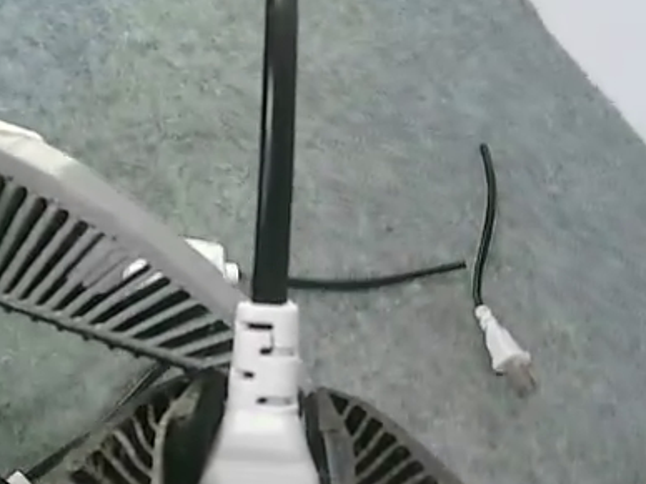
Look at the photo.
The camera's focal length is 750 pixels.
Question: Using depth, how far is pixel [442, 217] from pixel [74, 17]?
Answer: 22.6 centimetres.

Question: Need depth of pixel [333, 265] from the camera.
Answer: 38.3 centimetres.

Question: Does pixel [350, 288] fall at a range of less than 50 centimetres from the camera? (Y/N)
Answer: Y.

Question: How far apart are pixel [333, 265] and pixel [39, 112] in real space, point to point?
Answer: 16.6 centimetres.

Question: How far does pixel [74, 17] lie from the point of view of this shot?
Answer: 40.8 centimetres.

